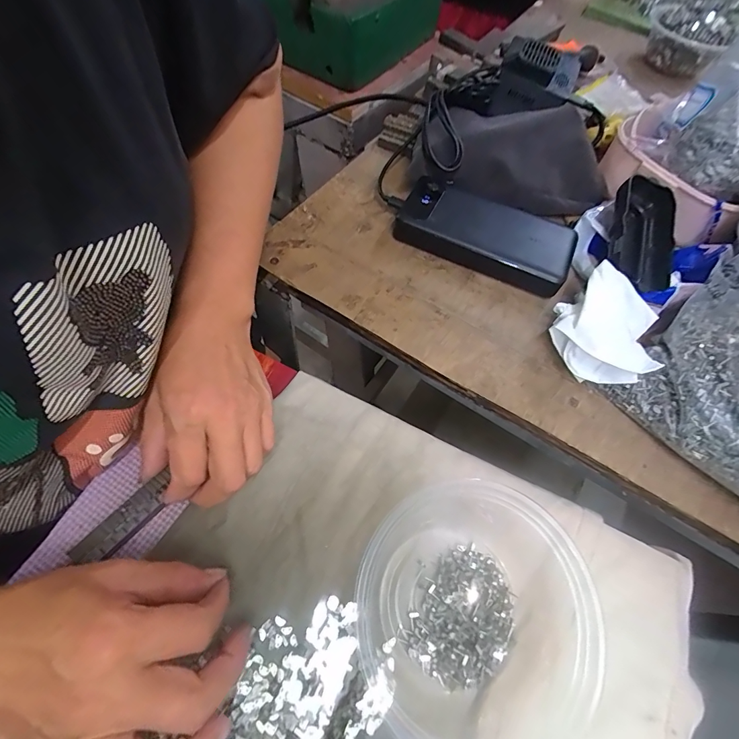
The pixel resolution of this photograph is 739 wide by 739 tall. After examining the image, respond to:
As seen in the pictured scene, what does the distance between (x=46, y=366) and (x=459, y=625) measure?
27.2cm

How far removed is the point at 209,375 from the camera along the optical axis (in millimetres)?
239

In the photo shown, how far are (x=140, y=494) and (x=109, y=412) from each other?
0.06 metres

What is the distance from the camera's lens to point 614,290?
12.24 inches

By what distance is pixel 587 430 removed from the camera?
29.2cm

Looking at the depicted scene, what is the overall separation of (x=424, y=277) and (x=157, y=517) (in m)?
0.28

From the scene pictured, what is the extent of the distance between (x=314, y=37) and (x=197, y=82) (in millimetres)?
387

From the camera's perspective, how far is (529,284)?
0.34 m

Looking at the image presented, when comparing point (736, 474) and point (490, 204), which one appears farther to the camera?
point (490, 204)

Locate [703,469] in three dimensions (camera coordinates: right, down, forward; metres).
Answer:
(0.231, 0.069, 0.274)

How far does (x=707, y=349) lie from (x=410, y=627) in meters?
0.28

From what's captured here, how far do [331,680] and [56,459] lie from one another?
0.22 meters

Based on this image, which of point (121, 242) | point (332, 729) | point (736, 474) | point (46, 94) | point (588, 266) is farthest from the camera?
point (588, 266)

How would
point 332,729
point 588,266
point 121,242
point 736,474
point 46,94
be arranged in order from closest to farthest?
point 46,94 → point 121,242 → point 332,729 → point 736,474 → point 588,266

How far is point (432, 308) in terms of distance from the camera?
13.17 inches

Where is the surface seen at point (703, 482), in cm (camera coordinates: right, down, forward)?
(23.8, 8.0, 28.2)

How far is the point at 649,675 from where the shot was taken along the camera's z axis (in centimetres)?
25.5

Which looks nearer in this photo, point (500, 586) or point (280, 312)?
point (500, 586)

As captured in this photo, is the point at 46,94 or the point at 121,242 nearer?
the point at 46,94

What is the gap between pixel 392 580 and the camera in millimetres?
260

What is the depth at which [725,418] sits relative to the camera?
0.26 m

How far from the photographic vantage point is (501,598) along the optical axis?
261mm

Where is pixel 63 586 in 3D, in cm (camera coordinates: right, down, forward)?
(-14.7, 10.4, 19.0)
